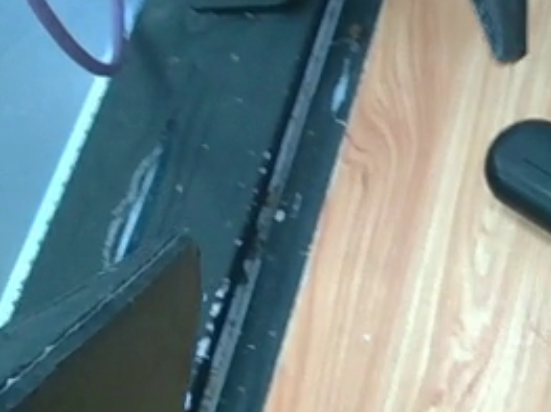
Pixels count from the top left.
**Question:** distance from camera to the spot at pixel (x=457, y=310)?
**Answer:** 14.1 inches

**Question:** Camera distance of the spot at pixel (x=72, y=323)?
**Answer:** 4.4 inches

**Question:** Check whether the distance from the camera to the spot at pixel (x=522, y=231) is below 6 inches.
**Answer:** no

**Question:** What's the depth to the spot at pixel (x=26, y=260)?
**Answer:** 19.1 inches

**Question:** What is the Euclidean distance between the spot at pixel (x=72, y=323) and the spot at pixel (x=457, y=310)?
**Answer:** 10.5 inches

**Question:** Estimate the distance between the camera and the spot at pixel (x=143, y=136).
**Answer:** 19.0 inches

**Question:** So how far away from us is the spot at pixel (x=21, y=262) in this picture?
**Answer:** 19.1 inches

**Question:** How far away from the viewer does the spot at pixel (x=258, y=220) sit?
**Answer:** 17.0 inches

